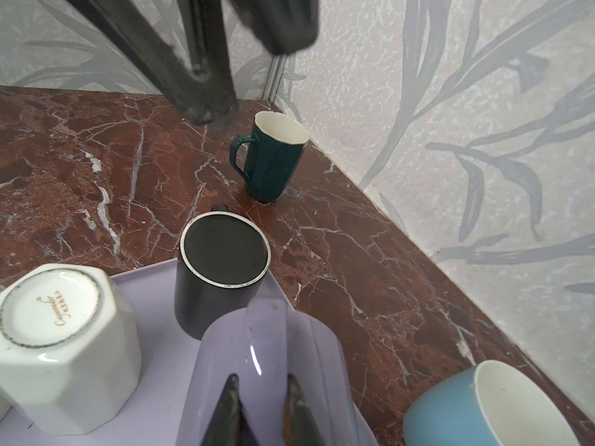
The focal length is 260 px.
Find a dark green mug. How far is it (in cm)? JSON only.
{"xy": [274, 161], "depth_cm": 37.6}
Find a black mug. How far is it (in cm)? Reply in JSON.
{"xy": [224, 259], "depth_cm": 22.1}
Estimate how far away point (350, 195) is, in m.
0.54
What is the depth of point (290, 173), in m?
0.40
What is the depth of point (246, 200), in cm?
43.3
